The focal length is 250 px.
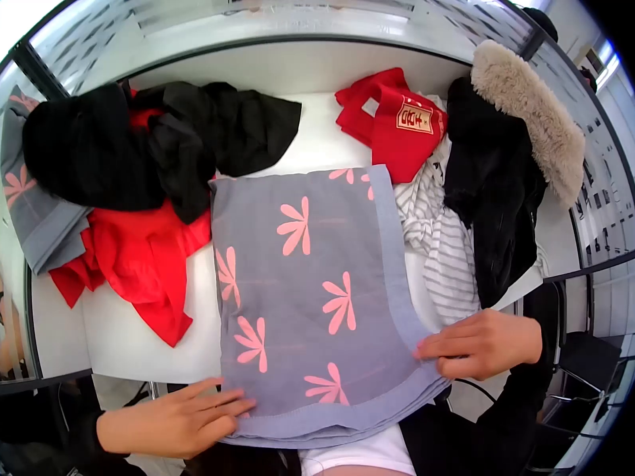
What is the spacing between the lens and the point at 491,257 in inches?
11.72

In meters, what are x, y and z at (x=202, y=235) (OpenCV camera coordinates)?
(-0.165, -0.003, 0.324)

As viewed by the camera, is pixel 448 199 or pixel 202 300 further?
pixel 448 199

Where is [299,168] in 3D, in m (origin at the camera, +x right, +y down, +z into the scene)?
(-0.027, -0.110, 0.375)

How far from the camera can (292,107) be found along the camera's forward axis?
1.311 feet

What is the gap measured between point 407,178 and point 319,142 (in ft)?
0.528

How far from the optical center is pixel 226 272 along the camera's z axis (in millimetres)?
299

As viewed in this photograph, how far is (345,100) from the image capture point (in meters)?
0.405

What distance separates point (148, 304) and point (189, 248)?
0.364ft

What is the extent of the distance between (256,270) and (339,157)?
0.224m

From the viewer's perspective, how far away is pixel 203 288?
1.035ft

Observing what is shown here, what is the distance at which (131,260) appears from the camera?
0.277 meters

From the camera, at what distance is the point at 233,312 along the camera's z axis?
29.1cm

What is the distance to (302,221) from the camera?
0.344 m

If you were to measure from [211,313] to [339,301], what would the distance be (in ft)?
0.596

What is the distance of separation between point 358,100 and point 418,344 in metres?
0.402

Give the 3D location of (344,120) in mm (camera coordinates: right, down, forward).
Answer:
(53, -210, 405)

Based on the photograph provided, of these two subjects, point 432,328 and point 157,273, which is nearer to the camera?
point 157,273

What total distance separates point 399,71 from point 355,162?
22.9 cm

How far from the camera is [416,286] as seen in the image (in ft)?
1.168
